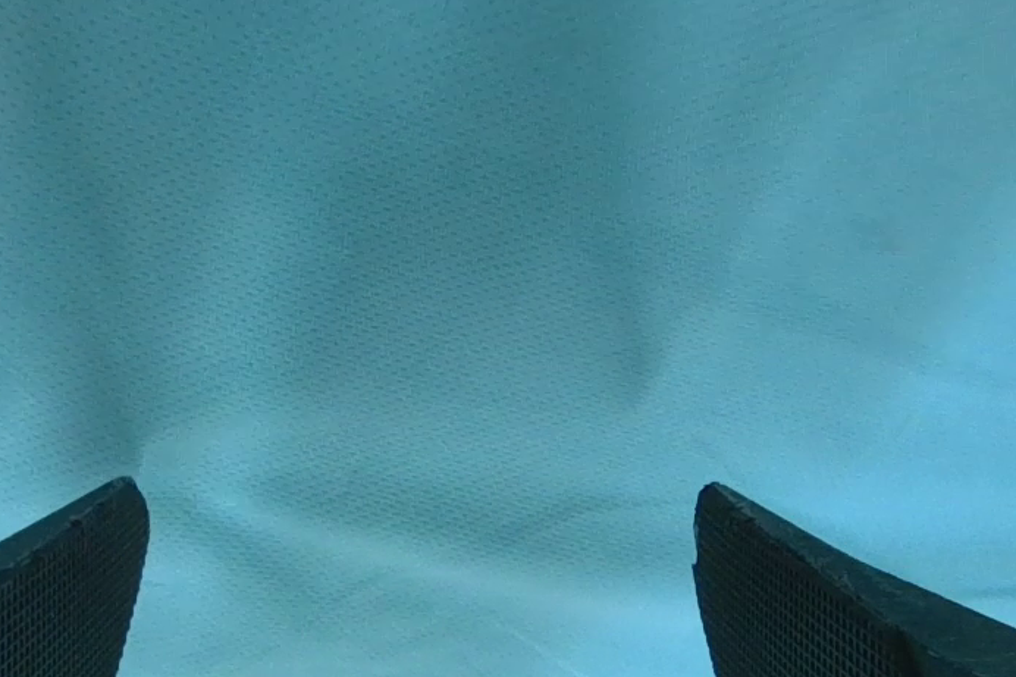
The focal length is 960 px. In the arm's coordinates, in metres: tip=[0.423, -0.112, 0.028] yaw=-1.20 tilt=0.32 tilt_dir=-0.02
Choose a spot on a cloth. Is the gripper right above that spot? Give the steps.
Cloth: pixel (529, 237)
Going straight down, the gripper lands at: (406, 429)
Gap right in the picture: about 0.019 m
Gap up in the picture: about 0.035 m
Picture right, in the arm's axes = (cos(yaw), sin(yaw)) = (cos(-1.20), sin(-1.20)) = (0.362, -0.932)
Picture up, in the arm's axes = (-sin(yaw), cos(yaw)) = (0.932, 0.362)
Move = gap right * picture right + gap up * picture up = 0.019 * (0.362, -0.932) + 0.035 * (0.932, 0.362) = (0.039, -0.005) m
Goal = tip + move = (0.423, -0.112) + (0.039, -0.005) = (0.462, -0.117) m
Distance to move = sqrt(0.039^2 + (-0.005)^2) = 0.039 m
Lined up (within 0.02 m)? 0.039 >= 0.02, so no
